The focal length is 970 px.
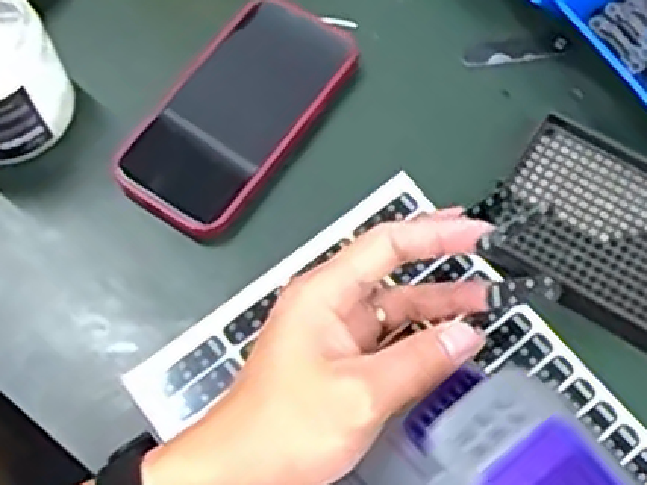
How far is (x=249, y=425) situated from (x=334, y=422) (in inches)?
1.43

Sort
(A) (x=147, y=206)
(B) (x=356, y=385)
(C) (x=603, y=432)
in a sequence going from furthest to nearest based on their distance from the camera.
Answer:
(A) (x=147, y=206)
(C) (x=603, y=432)
(B) (x=356, y=385)

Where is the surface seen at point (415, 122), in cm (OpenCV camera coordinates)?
(5.4, -7.0, 55.9)

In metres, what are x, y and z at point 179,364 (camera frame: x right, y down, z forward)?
(-0.074, 0.063, 0.510)

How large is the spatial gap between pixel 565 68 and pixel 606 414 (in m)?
0.206

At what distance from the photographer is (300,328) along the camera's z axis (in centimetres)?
41.7

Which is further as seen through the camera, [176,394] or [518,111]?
[518,111]

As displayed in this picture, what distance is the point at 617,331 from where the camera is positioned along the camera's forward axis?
0.491 meters

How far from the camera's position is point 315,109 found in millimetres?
555

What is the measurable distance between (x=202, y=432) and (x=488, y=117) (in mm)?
256

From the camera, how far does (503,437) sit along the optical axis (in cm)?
38.8

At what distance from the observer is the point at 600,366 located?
1.604 feet

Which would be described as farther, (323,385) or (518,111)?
(518,111)

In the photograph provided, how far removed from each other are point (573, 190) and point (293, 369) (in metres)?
0.199

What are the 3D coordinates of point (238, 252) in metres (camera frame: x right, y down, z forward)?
(-0.046, 0.005, 0.533)

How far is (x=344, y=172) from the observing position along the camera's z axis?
1.798 ft

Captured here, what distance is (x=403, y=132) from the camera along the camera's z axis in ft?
1.827

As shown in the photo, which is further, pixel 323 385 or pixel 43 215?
pixel 43 215

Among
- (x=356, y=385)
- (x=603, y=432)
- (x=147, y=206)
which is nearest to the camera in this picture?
(x=356, y=385)

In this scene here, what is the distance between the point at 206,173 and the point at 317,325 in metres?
0.158

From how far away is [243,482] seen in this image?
1.345ft

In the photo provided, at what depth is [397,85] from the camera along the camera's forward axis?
56.9 centimetres

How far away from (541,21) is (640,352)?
0.685 feet
